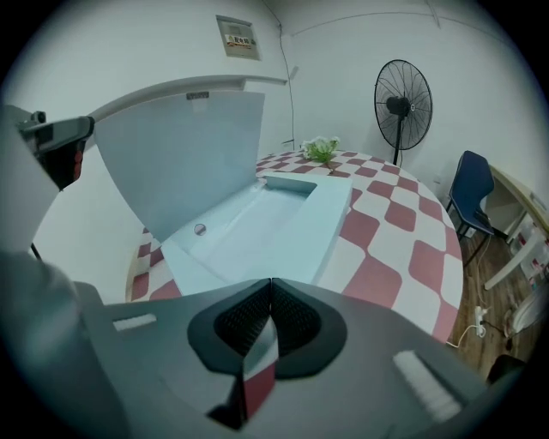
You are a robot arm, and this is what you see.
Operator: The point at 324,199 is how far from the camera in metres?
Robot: 0.201 m
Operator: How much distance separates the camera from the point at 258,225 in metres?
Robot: 0.262 m
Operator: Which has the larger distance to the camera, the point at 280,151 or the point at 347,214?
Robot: The point at 280,151
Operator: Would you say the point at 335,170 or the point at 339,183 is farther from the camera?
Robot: The point at 335,170
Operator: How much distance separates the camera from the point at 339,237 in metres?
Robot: 0.206 m
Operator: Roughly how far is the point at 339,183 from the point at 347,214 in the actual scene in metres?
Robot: 0.065 m
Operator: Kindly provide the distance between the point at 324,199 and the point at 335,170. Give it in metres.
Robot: 0.289 m
